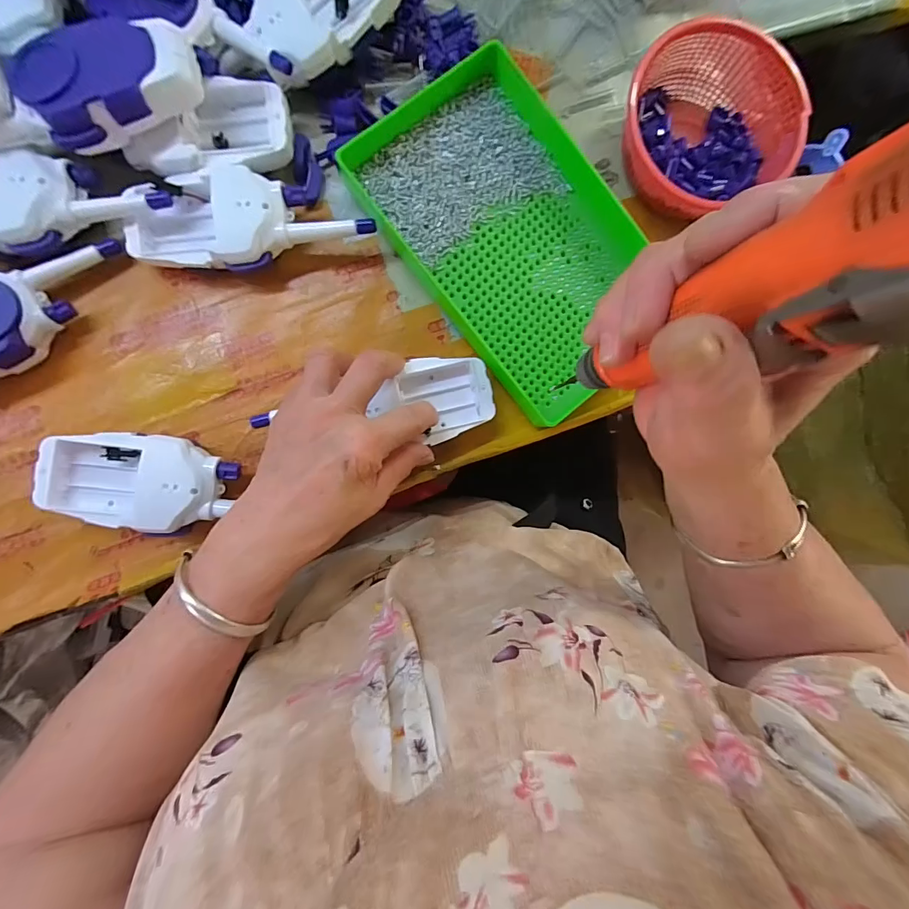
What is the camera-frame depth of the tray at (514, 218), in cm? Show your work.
Edges: (378, 120), (587, 399)
Physical size across the line of sight ≈ 26.6 cm
Size in the image = √((587 − 378)² + (399 − 120)²) = 349 px
Focal length ≈ 410 px
Depth = focal length × physical size ÷ size in the image = 410 × 26.6 ÷ 349 = 31.2 cm
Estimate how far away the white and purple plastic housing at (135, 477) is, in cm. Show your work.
Edges: (34, 472), (233, 502)
Physical size across the line of sight ≈ 14.1 cm
Size in the image = √((233 − 34)² + (502 − 472)²) = 201 px
Depth = focal length × physical size ÷ size in the image = 410 × 14.1 ÷ 201 = 28.8 cm
